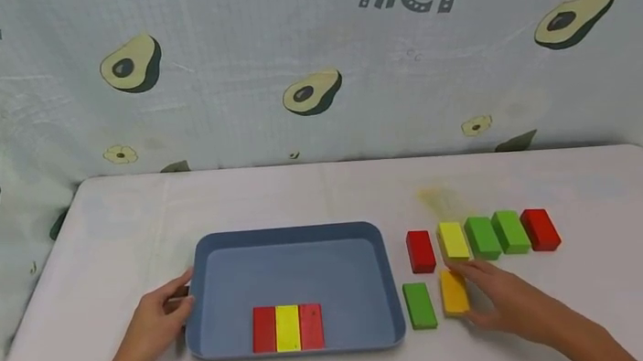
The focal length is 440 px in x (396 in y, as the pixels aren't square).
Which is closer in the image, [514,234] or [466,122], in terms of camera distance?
[514,234]

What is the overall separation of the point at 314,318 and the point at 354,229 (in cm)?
16.5

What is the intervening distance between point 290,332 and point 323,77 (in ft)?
1.28

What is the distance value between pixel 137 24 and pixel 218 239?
0.37 meters

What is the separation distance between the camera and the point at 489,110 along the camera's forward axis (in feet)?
2.48

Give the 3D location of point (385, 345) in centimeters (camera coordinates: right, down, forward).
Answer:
(7.6, 22.3, 59.3)

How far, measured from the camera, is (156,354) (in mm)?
515

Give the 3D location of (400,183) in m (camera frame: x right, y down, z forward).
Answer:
(0.130, 0.004, 0.766)

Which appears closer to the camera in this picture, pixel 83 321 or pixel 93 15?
pixel 93 15

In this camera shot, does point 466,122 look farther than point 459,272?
Yes

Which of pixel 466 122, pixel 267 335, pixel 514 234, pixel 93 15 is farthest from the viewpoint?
pixel 466 122

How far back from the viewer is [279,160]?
79.2cm

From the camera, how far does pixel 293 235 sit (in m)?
0.69

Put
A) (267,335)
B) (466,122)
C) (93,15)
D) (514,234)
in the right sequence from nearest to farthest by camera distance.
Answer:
1. (93,15)
2. (267,335)
3. (514,234)
4. (466,122)

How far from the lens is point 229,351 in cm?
57.6

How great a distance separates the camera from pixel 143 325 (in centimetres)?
51.1

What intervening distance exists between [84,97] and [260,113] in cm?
26.6

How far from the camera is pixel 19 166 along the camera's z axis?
0.59 m

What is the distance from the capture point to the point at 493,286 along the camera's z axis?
555 millimetres

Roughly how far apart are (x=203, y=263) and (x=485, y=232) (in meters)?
0.41

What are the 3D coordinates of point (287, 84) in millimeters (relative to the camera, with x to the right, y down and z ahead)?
(-51, -162, 652)

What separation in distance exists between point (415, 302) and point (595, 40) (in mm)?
489

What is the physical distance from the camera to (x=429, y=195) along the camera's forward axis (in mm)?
748
